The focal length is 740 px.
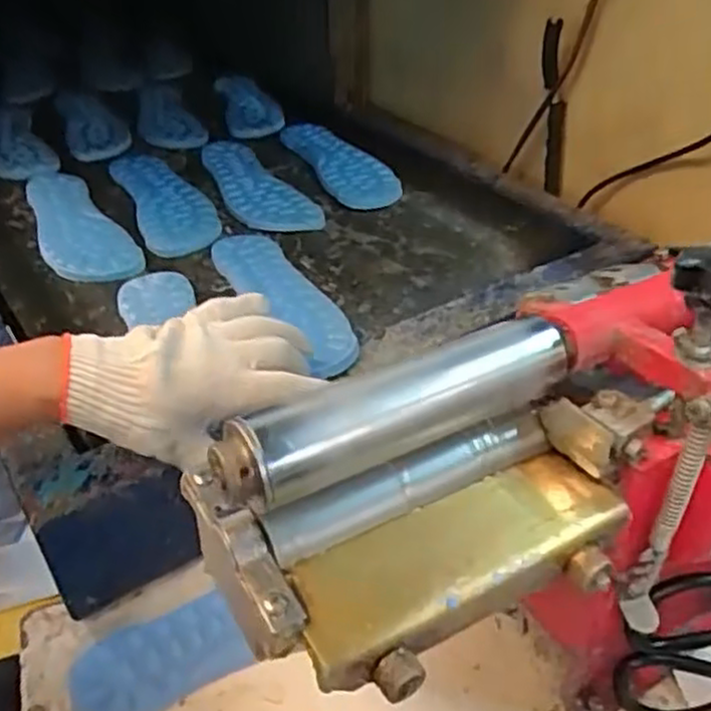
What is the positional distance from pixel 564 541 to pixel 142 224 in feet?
1.880

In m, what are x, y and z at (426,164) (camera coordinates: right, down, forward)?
(0.084, -0.226, 0.878)

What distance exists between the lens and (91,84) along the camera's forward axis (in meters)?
1.109

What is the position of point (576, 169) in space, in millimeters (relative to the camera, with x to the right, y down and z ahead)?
(236, -199, 793)

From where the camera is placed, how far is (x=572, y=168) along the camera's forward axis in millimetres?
799

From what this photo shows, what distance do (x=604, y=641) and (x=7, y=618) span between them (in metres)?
0.665

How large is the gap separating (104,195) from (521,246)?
0.447 m

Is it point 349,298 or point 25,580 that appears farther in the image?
point 25,580

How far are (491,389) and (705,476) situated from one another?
0.119 metres

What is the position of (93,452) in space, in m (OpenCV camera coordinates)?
(-0.173, 0.064, 0.492)

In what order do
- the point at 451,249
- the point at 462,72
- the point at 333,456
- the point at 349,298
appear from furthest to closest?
the point at 462,72 → the point at 451,249 → the point at 349,298 → the point at 333,456

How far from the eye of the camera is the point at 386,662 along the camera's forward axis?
0.283 m

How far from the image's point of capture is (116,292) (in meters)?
0.649

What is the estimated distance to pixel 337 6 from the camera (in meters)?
0.994

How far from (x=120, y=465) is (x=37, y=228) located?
0.368 metres

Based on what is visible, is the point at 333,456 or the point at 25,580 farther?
the point at 25,580

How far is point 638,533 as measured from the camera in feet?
1.241

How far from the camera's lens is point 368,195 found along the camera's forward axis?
0.817m

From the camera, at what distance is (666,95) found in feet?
2.264

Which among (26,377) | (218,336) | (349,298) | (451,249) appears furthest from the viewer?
(451,249)

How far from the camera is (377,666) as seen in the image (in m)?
0.284

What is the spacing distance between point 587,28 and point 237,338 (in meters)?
0.510

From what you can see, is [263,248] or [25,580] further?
[25,580]
